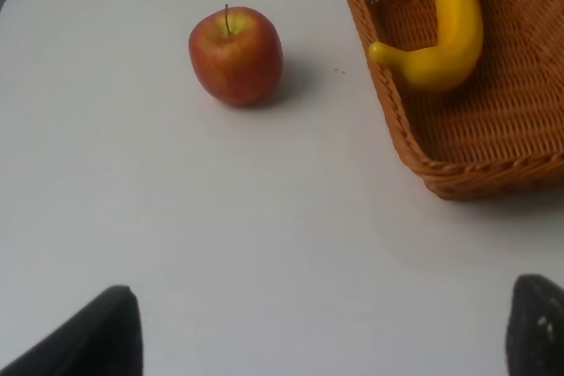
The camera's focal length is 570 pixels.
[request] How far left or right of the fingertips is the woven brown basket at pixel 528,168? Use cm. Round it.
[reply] 14 cm right, roughly.
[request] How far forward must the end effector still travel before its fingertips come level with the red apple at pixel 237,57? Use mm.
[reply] The red apple at pixel 237,57 is 357 mm ahead.
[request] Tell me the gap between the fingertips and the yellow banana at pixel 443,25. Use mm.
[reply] I'd put it at 419 mm.
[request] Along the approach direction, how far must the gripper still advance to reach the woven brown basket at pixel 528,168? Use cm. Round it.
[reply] The woven brown basket at pixel 528,168: 24 cm.
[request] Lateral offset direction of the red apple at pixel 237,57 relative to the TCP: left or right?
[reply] Should be left.
